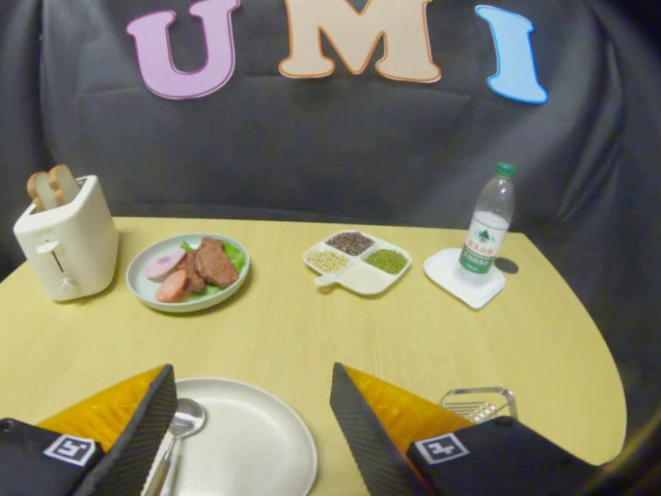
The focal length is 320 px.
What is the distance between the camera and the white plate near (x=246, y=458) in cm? approximately 23.9 cm
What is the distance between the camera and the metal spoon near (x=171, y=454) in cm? approximately 22.4 cm
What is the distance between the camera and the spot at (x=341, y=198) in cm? approximately 76.4 cm
